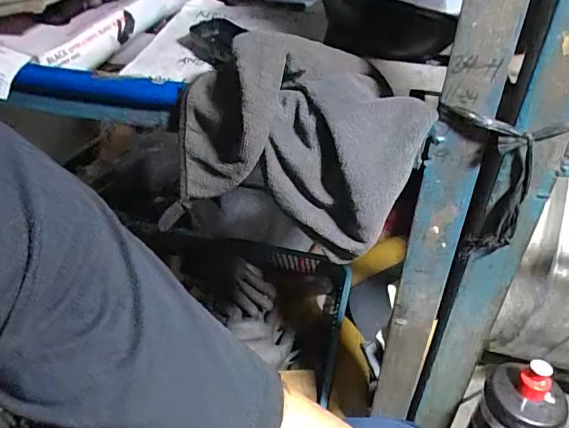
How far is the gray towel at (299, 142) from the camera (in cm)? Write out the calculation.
Edge pixels: (182, 97), (407, 181)
Real span ≈ 21.7 cm
Span in pixels = √((407 - 182)² + (181 - 97)²) = 240 px
Focal length ≈ 470 px
Depth = focal length · real span / span in pixels = 470 · 21.7 / 240 = 42.5 cm
